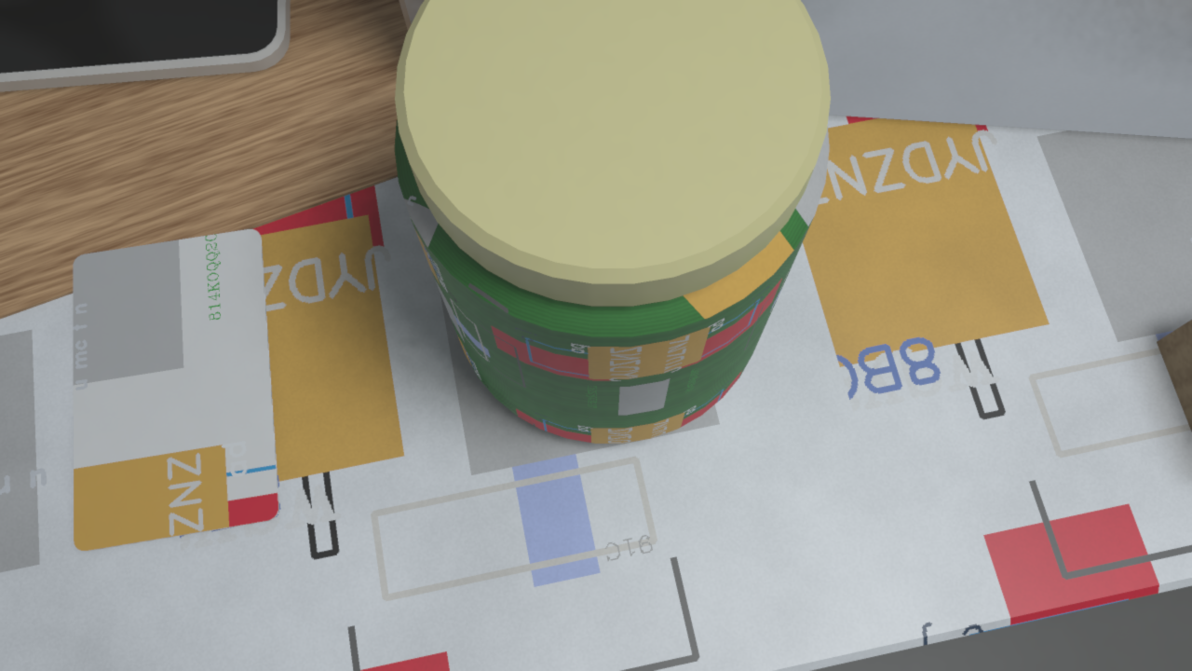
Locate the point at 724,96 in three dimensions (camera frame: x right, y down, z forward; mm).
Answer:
(23, -43, 189)

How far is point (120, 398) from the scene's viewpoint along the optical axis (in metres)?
0.287

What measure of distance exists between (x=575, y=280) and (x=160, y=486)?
6.24 inches

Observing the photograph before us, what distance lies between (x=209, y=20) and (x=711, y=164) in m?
0.203

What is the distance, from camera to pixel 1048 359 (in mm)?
291

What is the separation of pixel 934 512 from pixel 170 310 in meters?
0.219

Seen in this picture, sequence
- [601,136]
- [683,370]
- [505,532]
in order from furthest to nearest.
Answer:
[505,532]
[683,370]
[601,136]

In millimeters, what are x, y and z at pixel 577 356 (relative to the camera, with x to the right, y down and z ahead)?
(-4, 4, 208)

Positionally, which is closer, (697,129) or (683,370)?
(697,129)

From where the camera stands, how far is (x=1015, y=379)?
289 millimetres

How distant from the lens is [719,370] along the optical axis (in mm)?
243

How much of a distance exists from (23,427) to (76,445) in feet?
0.058

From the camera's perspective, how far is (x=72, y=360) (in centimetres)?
29.3

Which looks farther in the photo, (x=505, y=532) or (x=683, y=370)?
(x=505, y=532)

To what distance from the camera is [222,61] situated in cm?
31.4

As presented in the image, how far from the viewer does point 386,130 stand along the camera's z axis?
0.315 meters

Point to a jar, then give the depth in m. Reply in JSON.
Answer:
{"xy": [611, 194], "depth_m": 0.183}

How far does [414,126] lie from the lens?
0.614 feet
